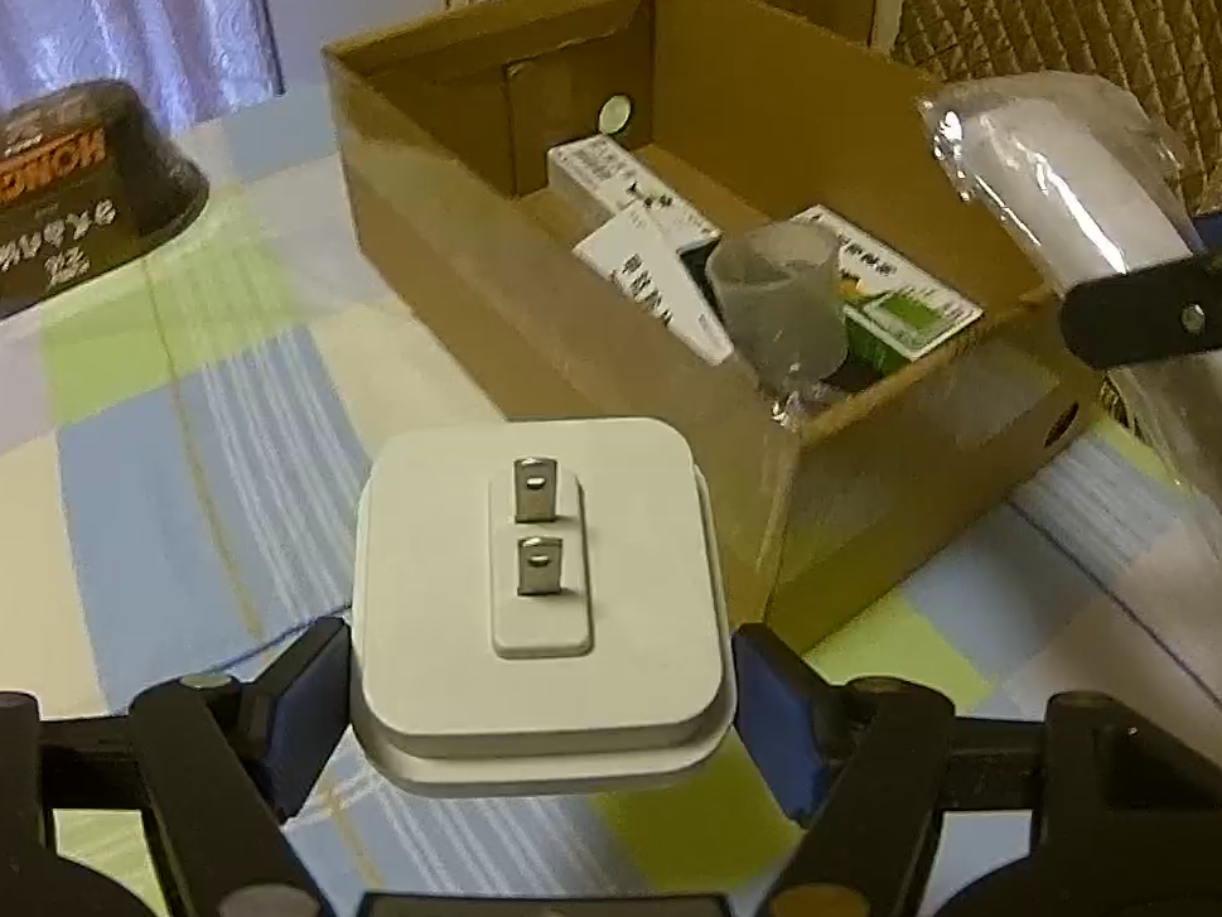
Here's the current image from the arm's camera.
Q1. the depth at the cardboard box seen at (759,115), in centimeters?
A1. 49.1 centimeters

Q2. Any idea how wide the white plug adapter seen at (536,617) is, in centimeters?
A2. 5.5 centimeters

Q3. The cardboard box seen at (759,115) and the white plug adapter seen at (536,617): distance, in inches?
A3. 16.7 inches

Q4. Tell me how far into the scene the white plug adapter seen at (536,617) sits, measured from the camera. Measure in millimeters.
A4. 134 millimeters

